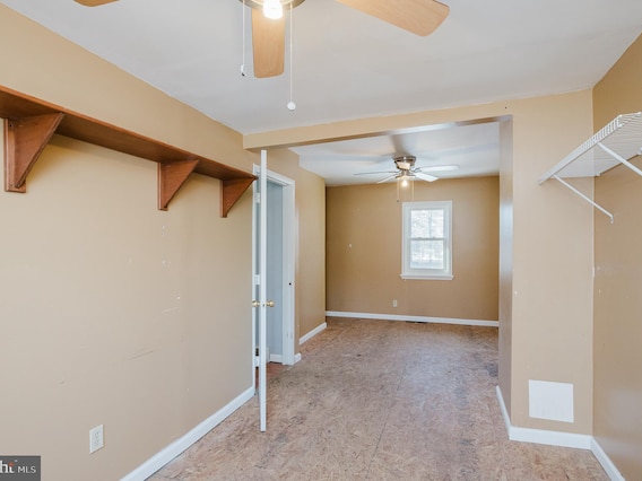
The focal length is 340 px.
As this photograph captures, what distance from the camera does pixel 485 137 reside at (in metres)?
3.30

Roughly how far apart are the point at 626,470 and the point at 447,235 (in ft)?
13.7

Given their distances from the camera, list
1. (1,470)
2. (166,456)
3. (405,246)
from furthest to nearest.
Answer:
1. (405,246)
2. (166,456)
3. (1,470)

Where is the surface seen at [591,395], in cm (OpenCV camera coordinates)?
(170, 98, 212)

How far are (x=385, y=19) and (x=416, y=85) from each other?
1.03 metres

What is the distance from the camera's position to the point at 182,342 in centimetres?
231

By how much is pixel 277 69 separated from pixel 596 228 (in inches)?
82.7

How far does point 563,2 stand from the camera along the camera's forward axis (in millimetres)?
1367

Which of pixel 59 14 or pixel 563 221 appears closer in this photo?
pixel 59 14

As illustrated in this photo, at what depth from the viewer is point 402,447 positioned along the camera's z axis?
2.25 metres

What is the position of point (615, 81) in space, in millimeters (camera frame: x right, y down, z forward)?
(1597, -861, 1828)

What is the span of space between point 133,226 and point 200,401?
1355mm

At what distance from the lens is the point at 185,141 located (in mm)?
2361

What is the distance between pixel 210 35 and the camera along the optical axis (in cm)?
160

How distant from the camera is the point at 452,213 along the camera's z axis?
5.62 meters

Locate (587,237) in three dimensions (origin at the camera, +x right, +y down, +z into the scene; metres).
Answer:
(1.69, -0.02, 2.14)

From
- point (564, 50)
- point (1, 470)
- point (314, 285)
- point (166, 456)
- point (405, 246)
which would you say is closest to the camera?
point (1, 470)

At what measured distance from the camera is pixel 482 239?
5.46m

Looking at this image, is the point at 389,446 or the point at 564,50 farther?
the point at 389,446

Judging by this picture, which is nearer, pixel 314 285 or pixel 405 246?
pixel 314 285

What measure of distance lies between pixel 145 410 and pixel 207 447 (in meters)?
0.55

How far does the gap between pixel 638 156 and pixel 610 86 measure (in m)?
0.54

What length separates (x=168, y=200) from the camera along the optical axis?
2.14m
